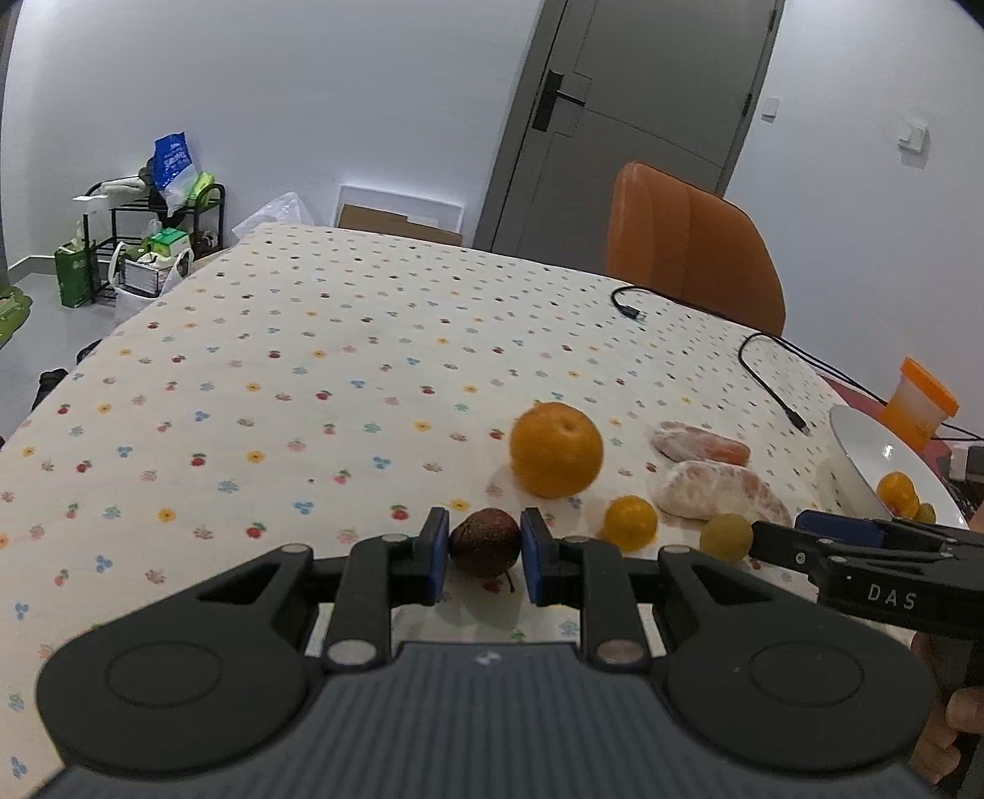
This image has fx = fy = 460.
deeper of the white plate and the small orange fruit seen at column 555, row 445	white plate
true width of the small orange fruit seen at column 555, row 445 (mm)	40
